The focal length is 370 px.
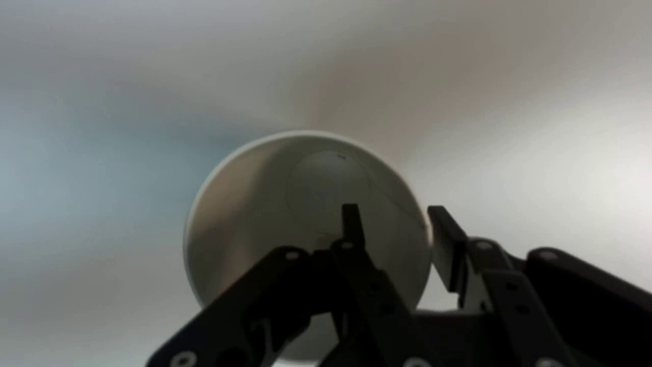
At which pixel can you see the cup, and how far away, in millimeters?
[326,186], 244 millimeters

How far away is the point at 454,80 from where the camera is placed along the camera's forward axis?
246 millimetres

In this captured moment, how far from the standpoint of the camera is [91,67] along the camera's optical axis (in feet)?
0.867

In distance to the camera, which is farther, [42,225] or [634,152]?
[42,225]

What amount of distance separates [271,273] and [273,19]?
195 mm

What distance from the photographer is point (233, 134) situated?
264mm

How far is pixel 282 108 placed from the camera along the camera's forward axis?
0.258 m

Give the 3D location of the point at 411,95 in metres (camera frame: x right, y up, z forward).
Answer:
(0.056, 0.060, 0.250)

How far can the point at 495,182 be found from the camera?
0.836ft

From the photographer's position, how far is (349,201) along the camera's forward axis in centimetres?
24.9

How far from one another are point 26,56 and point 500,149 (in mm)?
338

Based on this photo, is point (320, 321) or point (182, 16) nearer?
point (320, 321)

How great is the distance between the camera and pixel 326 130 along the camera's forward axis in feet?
0.845

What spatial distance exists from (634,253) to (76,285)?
41.0cm

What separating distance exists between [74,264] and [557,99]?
370 millimetres

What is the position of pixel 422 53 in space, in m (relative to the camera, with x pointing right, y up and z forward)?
(0.061, 0.086, 0.245)

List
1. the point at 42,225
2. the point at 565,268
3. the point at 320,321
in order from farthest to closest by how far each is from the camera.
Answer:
the point at 42,225, the point at 320,321, the point at 565,268

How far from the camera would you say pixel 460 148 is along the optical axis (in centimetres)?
25.3
